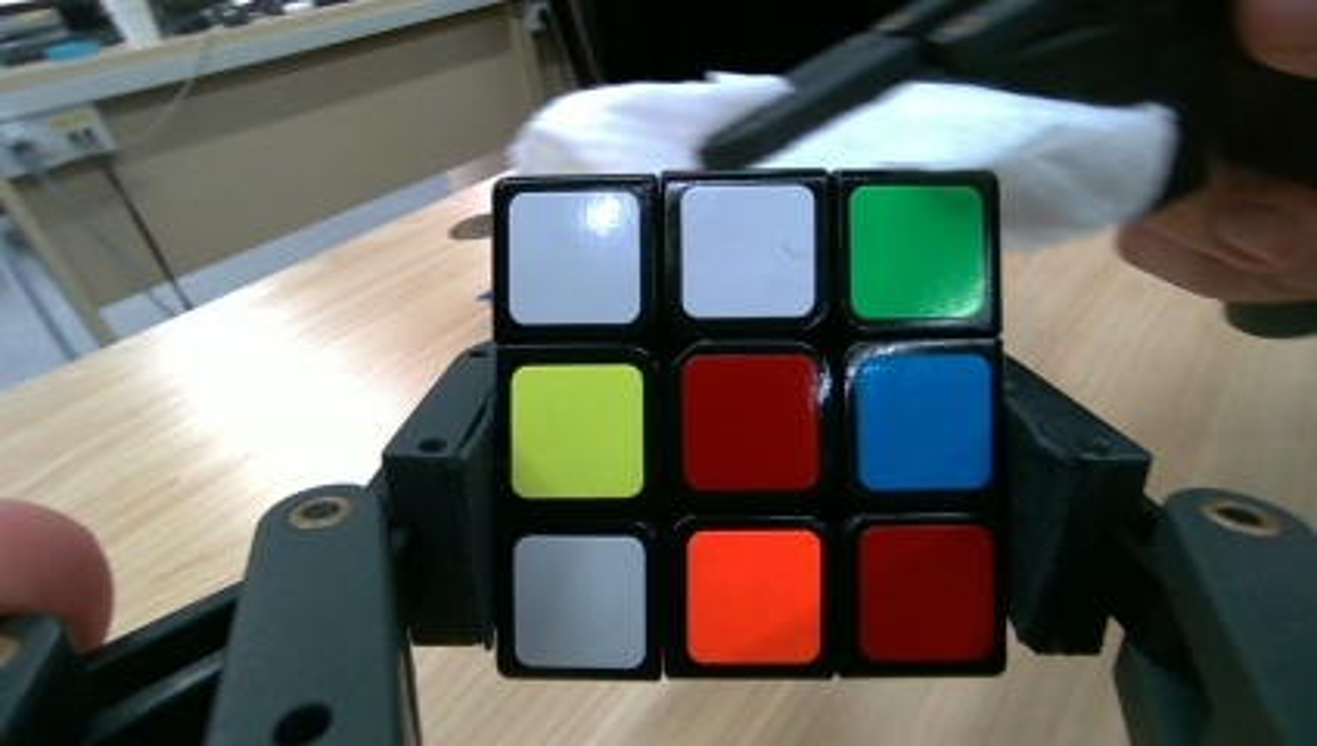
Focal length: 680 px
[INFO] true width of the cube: 0.06 metres
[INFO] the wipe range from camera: 0.11 metres
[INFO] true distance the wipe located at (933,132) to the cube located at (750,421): 0.07 metres
